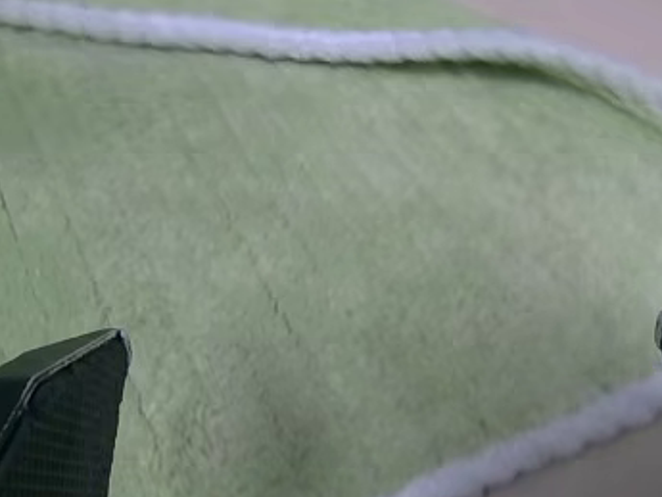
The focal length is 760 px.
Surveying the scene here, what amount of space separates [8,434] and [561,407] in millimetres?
117

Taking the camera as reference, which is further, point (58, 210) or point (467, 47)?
point (467, 47)

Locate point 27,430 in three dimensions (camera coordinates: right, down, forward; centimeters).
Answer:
(-2.8, 1.7, 6.7)

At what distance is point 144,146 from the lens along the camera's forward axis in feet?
0.69

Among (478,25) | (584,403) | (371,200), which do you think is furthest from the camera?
(478,25)

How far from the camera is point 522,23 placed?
0.26 metres

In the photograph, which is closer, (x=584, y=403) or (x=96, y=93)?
(x=584, y=403)

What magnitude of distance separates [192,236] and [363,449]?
70mm

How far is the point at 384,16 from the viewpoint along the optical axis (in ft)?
0.87

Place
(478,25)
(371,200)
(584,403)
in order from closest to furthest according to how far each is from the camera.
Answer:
1. (584,403)
2. (371,200)
3. (478,25)

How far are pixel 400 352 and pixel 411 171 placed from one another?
61 mm

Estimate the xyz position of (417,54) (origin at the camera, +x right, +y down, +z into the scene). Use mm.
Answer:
(27, -61, 245)

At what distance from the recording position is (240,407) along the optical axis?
0.15 m

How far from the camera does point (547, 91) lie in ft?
0.77

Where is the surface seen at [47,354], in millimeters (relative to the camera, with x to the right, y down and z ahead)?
(-32, 12, 85)

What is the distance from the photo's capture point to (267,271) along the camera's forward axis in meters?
0.18

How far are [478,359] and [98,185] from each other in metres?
0.11

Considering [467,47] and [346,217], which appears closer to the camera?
[346,217]

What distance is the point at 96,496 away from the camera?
85 mm

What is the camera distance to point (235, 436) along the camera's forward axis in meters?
0.15

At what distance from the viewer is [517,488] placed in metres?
0.14

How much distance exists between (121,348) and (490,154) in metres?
0.14

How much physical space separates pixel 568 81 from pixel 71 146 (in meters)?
0.15
